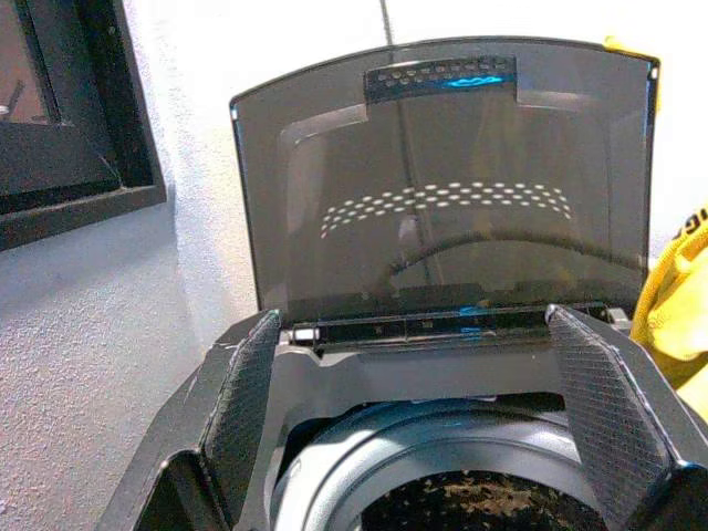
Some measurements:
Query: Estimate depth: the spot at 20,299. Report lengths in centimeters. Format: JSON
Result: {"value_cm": 38.7}
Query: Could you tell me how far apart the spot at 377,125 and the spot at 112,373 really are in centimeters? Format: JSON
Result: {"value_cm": 38.5}
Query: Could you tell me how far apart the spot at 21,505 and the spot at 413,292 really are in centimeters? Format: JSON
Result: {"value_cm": 39.1}
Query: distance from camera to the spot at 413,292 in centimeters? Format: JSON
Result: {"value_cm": 49.6}
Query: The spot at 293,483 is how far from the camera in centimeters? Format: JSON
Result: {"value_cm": 46.3}
